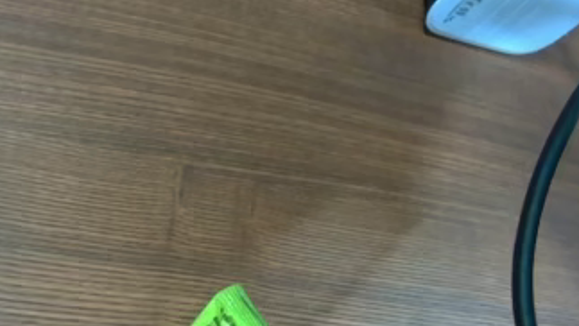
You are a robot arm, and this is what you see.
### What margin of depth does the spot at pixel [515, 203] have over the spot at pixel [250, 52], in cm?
5.2 centimetres

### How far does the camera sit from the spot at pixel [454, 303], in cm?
31.6 centimetres

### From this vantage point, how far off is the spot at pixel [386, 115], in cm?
33.2 centimetres

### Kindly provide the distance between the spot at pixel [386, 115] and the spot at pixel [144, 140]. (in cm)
13.7 centimetres

